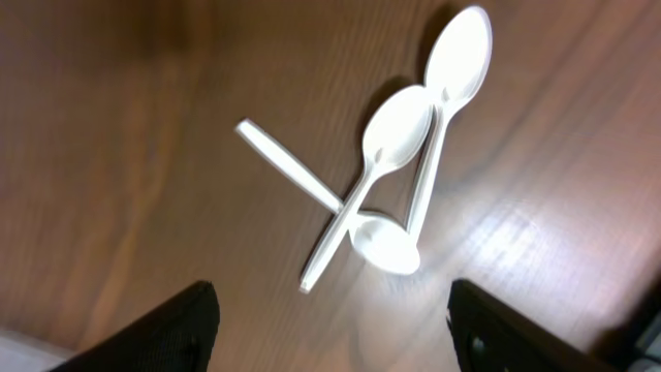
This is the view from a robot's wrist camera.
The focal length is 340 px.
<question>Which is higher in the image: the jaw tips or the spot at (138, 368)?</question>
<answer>the jaw tips</answer>
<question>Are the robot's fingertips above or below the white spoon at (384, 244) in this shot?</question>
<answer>below</answer>
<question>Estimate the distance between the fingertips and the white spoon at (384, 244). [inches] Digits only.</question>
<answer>6.7</answer>
